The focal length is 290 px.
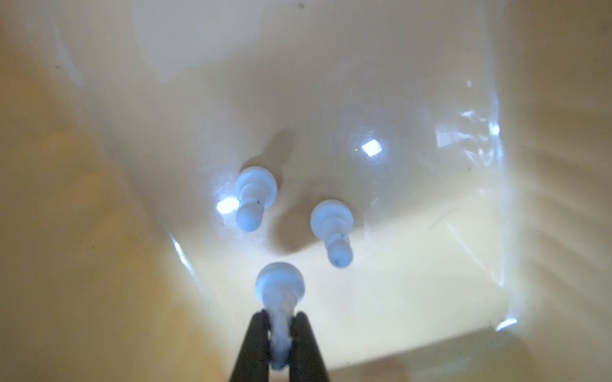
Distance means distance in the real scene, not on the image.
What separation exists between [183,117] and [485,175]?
0.111 meters

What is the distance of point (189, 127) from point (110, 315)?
6.3 cm

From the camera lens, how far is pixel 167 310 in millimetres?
114

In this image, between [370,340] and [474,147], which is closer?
[474,147]

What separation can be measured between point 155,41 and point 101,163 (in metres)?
0.045

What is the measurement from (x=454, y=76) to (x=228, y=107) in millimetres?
75

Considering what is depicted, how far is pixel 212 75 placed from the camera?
0.291ft

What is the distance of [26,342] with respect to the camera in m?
0.067

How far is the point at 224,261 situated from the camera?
12.2 cm

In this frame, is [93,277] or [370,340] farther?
[370,340]

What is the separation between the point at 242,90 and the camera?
0.092 metres

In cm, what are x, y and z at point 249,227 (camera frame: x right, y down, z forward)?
(-1.8, 1.0, 8.8)

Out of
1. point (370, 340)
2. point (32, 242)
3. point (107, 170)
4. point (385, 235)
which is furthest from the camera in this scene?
point (370, 340)

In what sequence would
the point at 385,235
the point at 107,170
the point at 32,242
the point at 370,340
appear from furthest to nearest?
the point at 370,340 > the point at 385,235 > the point at 107,170 > the point at 32,242

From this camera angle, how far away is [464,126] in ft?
0.336

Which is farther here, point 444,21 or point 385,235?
point 385,235

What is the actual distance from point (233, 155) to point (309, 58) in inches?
1.61

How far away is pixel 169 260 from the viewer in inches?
4.59

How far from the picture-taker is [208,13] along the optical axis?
0.266 feet

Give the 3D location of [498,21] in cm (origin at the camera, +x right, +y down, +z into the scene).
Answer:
(5.7, -4.8, 8.7)

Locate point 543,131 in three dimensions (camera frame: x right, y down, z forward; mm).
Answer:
(73, -18, 94)

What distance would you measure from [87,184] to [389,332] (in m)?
0.142

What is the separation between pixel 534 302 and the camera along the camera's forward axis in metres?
0.130
